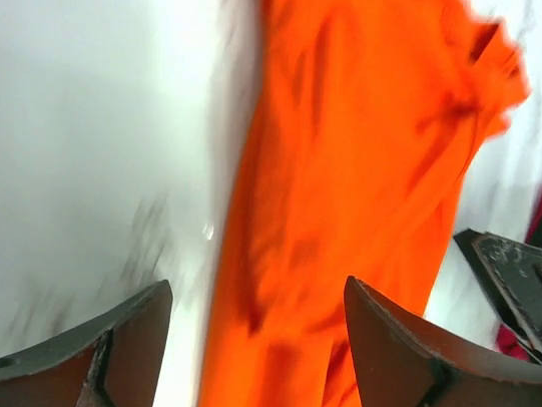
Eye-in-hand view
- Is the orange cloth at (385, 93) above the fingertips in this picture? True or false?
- True
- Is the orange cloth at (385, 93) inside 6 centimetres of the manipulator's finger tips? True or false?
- False
